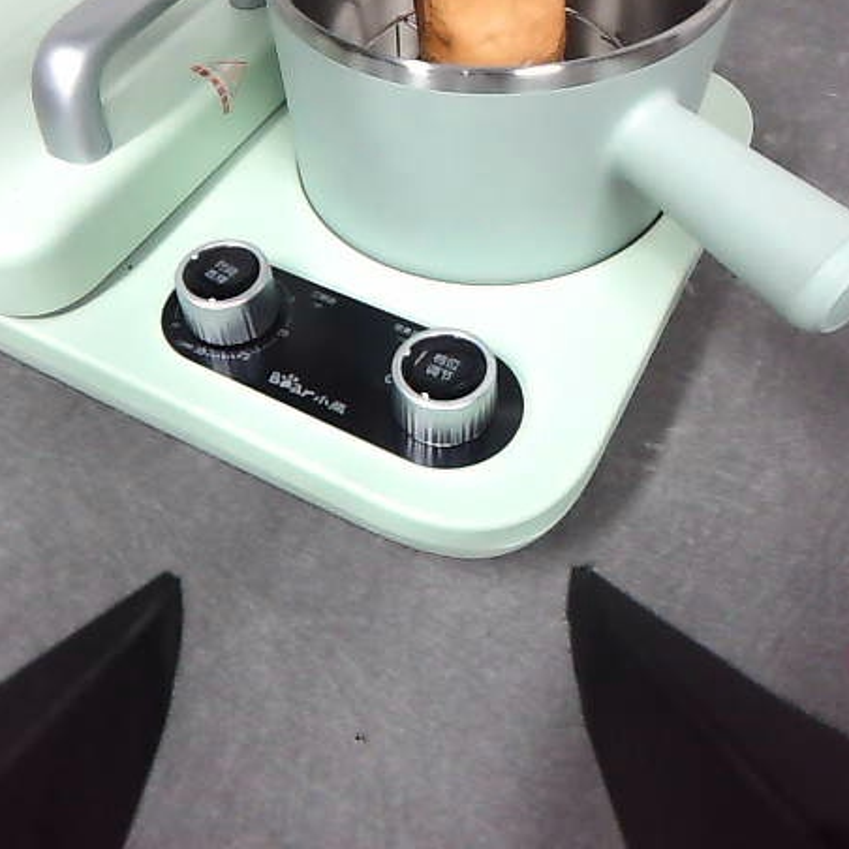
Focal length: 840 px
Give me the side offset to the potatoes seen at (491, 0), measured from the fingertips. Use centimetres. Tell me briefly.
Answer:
Should be 3.9cm right.
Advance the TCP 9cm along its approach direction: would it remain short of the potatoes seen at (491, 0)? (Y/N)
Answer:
Y
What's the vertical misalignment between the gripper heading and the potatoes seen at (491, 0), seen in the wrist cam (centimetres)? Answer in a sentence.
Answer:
I'd say 9.2cm up.
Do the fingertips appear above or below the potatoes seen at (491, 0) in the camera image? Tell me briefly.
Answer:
The fingertips appear below the potatoes seen at (491, 0) in the camera image.
